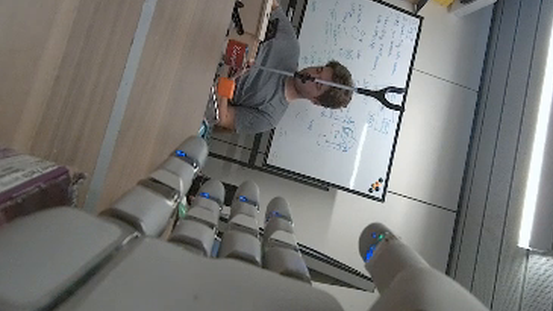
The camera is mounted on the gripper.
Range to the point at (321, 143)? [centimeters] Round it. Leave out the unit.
207
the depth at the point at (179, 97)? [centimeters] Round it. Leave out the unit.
38
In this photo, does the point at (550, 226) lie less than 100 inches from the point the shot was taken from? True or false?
True.
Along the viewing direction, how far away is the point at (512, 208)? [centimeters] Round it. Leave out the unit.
181
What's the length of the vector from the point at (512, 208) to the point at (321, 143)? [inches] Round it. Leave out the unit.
46
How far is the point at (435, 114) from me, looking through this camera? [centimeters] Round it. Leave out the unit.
237
